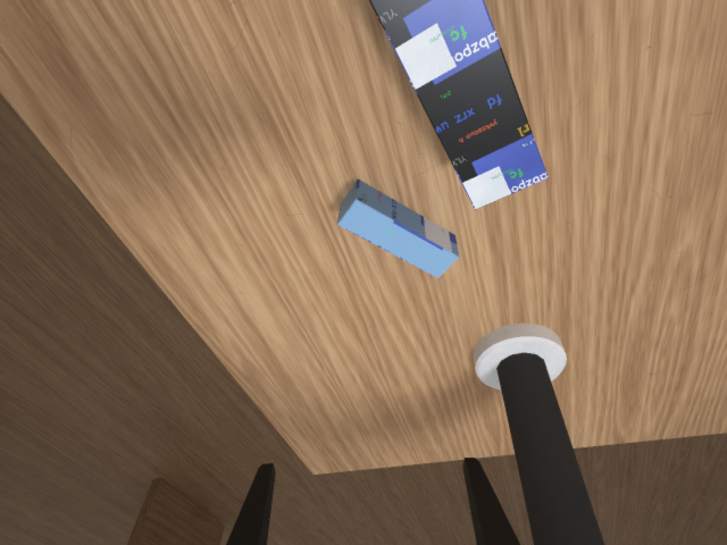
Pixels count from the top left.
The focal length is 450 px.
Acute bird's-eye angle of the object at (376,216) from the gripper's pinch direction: 33°
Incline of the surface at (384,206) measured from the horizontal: 90°
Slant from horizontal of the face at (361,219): 0°
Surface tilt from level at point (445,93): 0°
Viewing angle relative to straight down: 41°
